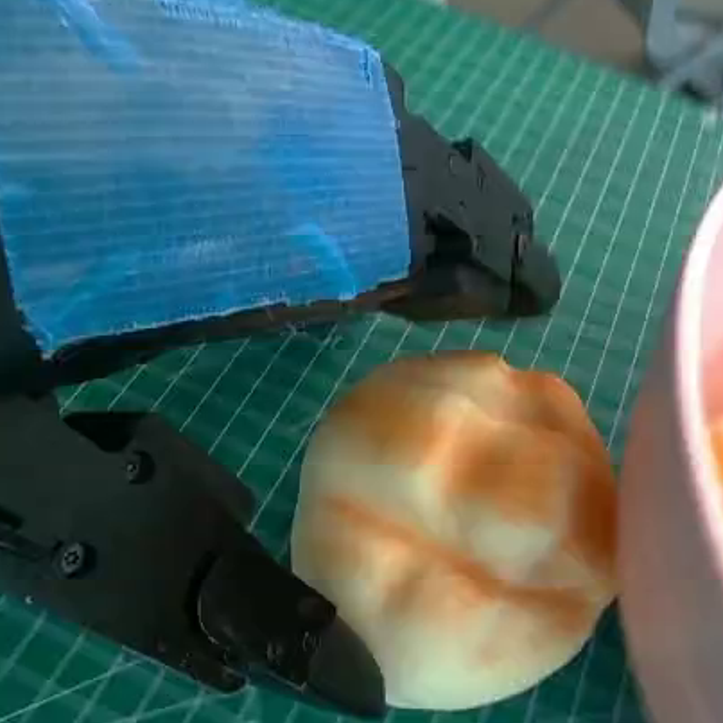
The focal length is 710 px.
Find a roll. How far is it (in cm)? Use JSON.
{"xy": [451, 524], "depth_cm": 13.6}
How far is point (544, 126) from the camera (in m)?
0.286
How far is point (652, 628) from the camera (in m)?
0.108
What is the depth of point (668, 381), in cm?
10.1
